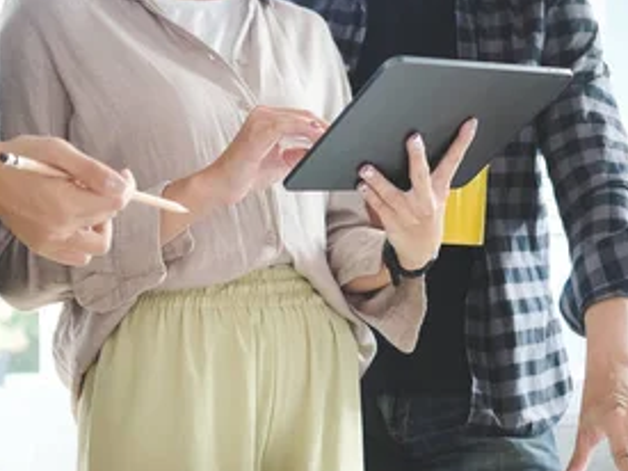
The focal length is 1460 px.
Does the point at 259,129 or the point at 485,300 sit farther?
the point at 485,300

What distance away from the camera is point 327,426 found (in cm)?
152

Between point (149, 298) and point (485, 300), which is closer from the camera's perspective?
point (149, 298)

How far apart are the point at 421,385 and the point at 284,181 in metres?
0.47

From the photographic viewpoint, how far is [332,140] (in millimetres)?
1407

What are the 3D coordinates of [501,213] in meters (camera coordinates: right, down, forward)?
(0.24, -0.03, 1.87)

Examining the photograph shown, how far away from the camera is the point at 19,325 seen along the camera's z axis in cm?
349

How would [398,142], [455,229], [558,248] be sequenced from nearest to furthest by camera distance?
[398,142] → [455,229] → [558,248]

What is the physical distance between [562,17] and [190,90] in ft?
2.06

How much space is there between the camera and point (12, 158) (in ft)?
3.57

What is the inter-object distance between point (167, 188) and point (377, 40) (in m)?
0.59

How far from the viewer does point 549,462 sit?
187 centimetres

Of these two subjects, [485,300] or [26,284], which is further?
[485,300]

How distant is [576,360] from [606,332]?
1206 mm

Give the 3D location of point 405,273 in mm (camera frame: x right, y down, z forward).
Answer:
(100, 41, 1598)

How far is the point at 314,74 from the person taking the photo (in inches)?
66.8

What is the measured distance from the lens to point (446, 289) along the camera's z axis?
6.16 ft

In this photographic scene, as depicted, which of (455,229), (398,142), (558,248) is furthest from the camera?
(558,248)

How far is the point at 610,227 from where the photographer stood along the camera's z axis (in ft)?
5.95

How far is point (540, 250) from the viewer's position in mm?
1928

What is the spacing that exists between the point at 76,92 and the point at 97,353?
0.27 metres

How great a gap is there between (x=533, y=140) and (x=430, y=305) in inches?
10.2

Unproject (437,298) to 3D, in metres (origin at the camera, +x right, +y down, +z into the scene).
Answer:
(0.16, 0.08, 1.88)
